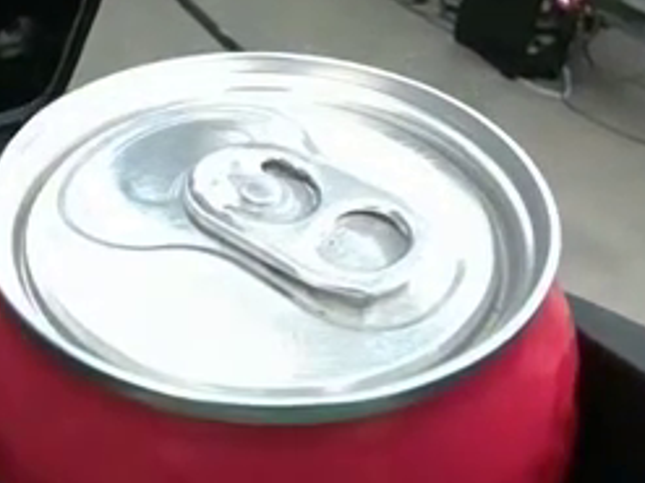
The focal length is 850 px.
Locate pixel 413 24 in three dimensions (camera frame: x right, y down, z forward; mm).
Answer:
(385, -945, 3743)

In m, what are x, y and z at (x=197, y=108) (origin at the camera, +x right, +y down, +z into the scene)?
(-0.014, -0.014, 0.090)

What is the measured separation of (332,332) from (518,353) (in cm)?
1.7

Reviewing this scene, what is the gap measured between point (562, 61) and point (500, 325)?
11.459 feet

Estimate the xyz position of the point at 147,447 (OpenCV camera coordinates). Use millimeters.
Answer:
(-14, 16, 67)

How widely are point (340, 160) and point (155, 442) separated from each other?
0.117 ft

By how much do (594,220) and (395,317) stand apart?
8.379 feet

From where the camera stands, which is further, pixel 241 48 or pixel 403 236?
pixel 241 48

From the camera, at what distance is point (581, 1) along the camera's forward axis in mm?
3270

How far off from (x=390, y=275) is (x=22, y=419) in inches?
1.35

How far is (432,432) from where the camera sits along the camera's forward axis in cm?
7.2

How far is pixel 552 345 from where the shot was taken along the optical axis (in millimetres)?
84

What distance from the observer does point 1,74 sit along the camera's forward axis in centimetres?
13.4

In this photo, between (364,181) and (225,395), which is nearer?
(225,395)

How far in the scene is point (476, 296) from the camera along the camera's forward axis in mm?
78

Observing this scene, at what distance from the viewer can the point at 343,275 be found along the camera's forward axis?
7.6 cm

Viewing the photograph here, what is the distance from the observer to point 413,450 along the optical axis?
72 millimetres

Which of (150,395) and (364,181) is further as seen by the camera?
(364,181)

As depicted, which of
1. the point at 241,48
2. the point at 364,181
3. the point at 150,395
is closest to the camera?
the point at 150,395

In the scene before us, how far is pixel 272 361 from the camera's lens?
7.0cm

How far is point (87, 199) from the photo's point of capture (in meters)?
0.08

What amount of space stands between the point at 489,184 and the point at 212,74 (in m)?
0.03

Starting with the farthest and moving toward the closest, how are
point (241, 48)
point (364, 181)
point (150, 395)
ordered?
point (241, 48) → point (364, 181) → point (150, 395)
